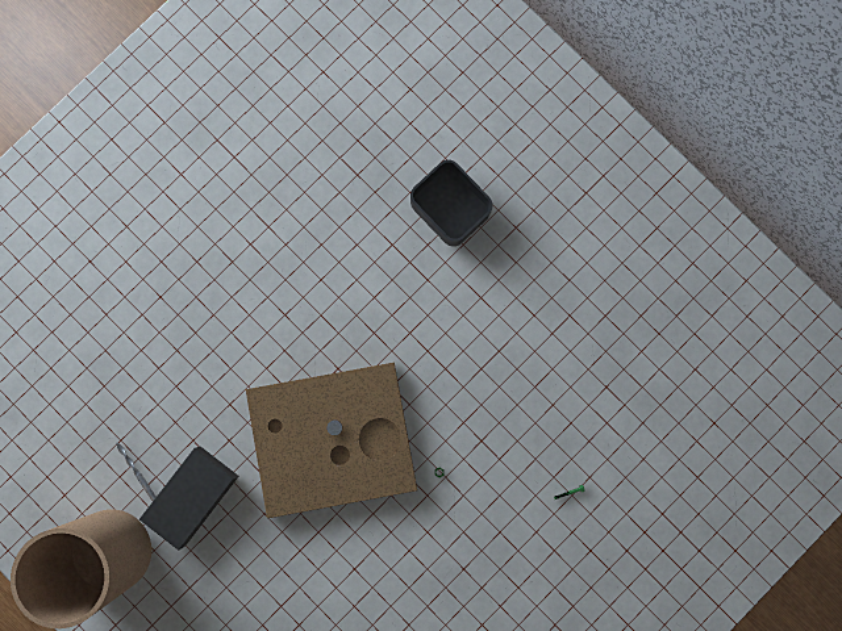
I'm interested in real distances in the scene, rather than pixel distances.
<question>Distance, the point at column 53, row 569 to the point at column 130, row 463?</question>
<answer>0.124 m</answer>
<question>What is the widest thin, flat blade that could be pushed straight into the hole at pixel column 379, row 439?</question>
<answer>0.043 m</answer>
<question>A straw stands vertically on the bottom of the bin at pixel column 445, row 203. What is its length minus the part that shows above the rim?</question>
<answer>0.031 m</answer>
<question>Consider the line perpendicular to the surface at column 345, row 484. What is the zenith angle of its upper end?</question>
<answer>0°</answer>
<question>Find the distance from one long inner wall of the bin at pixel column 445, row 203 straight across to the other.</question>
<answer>0.056 m</answer>
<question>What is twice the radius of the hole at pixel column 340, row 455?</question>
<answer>0.020 m</answer>
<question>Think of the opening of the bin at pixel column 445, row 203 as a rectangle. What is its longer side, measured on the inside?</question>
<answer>0.068 m</answer>
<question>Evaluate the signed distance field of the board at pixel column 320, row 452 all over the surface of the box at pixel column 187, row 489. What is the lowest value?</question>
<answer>0.024 m</answer>
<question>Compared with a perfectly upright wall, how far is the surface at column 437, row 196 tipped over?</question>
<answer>90°</answer>
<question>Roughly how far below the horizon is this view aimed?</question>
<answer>85°</answer>
